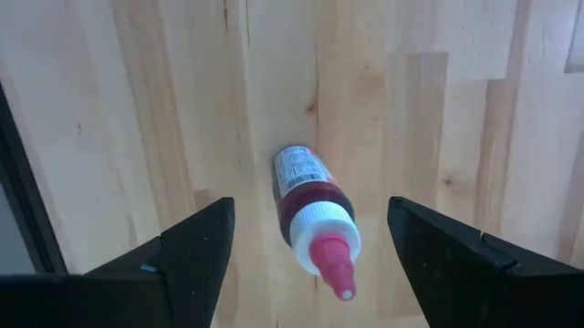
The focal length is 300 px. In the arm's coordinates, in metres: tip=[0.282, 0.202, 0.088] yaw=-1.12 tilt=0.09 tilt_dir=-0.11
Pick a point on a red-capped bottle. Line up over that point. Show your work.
Red-capped bottle: at (314, 219)
Spot straight below the gripper: (314, 197)
Gap right in the picture ≈ -0.002 m
Gap up in the picture ≈ -0.005 m
Picture right, in the arm's axes = (cos(yaw), sin(yaw)) = (cos(-1.12), sin(-1.12)) = (0.436, -0.900)
Picture up, in the arm's axes = (-sin(yaw), cos(yaw)) = (0.900, 0.436)
Move = gap right × picture right + gap up × picture up = -0.002 × (0.436, -0.900) + (-0.005) × (0.900, 0.436) = (-0.005, 0.000) m
Goal = tip + move = (0.282, 0.202) + (-0.005, 0.000) = (0.277, 0.202) m
Length of the move = √((-0.005)² + 0.000²) = 0.005 m
Already lined up (within 0.02 m)? 0.005 < 0.02, so yes
